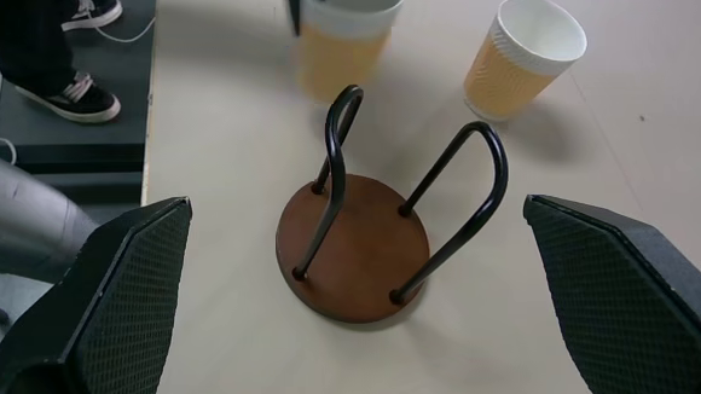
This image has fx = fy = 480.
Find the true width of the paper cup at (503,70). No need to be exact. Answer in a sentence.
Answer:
From the image, the width of the paper cup at (503,70) is estimated at 6 cm.
